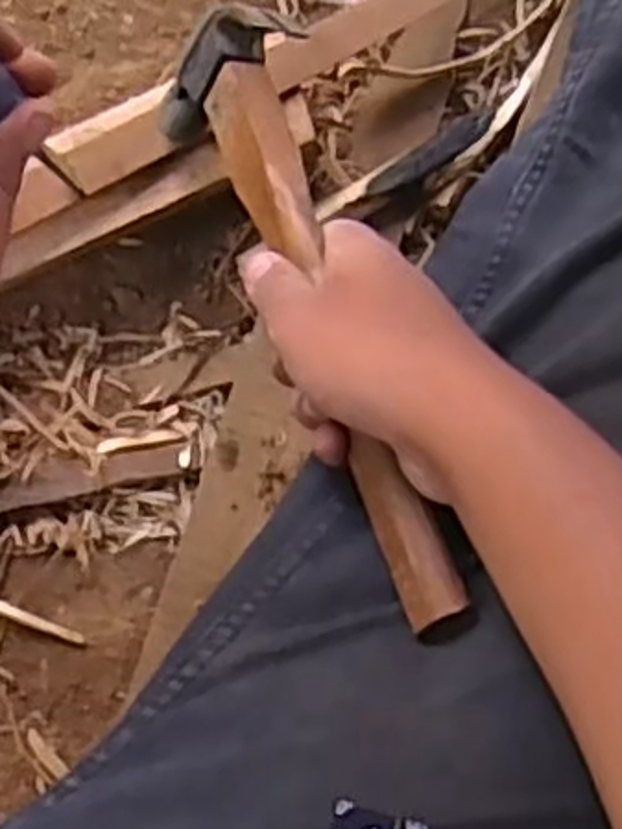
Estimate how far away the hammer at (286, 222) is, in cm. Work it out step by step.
Edges: (230, 6), (414, 633)
True size across the line of sight ≈ 26.5 cm
Size in pixels = √((414 - 230)² + (633 - 6)²) = 653 px
Focal length ≈ 1170 px
Depth = focal length × true size / size in pixels = 1170 × 26.5 / 653 = 47.5 cm
